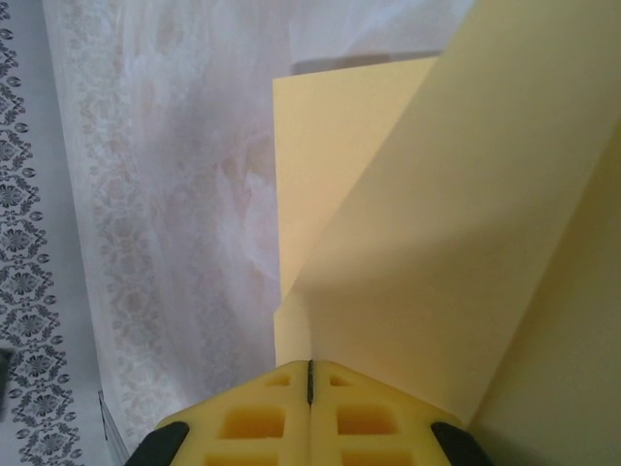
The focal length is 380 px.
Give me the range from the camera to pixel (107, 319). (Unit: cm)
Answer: 39.3
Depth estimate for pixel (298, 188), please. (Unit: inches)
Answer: 3.7
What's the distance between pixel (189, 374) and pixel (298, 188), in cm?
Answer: 14.2
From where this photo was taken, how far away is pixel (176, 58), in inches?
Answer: 5.9
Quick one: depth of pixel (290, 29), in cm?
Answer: 9.1
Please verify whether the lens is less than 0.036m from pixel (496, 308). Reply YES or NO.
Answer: NO
